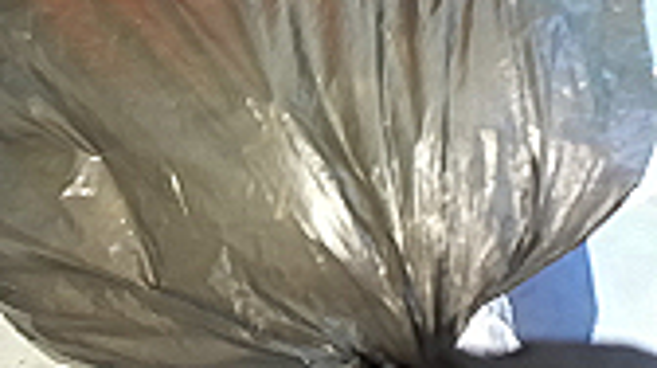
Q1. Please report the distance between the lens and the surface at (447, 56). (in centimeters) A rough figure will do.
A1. 13 centimeters or so.

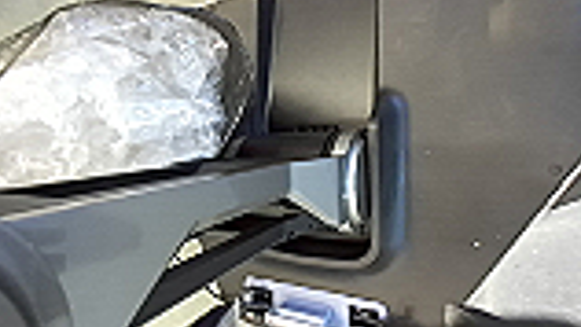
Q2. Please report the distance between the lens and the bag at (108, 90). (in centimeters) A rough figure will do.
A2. 27 centimeters or so.

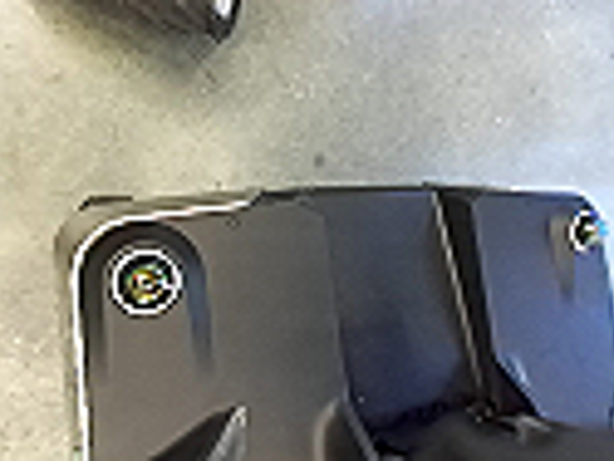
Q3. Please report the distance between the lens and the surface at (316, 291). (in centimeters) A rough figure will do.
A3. 43 centimeters or so.

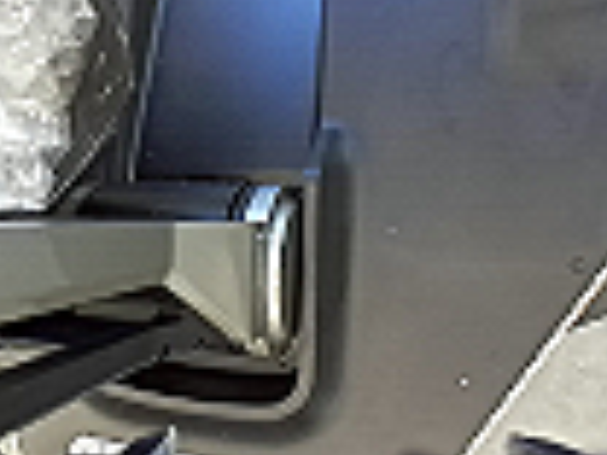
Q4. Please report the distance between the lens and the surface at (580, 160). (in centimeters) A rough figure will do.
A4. 36 centimeters or so.

